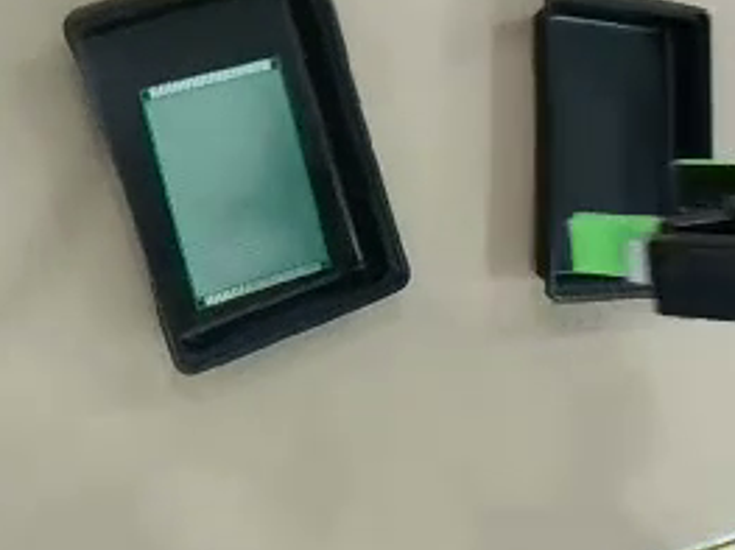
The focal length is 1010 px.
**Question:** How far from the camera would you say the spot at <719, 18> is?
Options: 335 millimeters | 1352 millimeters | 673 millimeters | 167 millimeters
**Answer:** 673 millimeters

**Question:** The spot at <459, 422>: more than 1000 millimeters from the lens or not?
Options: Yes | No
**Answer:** No

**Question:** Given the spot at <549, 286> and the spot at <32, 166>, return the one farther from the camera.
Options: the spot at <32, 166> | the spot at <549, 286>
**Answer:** the spot at <549, 286>

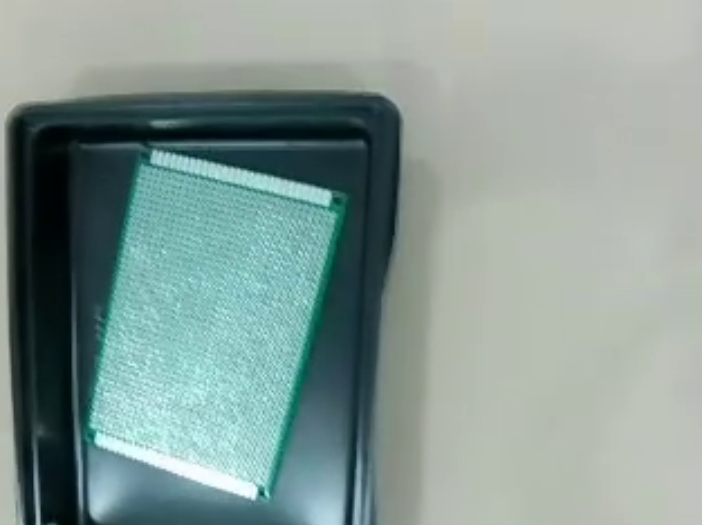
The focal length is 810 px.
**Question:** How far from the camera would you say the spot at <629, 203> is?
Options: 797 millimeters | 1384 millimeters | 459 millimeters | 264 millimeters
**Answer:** 264 millimeters

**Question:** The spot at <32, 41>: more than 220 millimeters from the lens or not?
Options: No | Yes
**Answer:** Yes

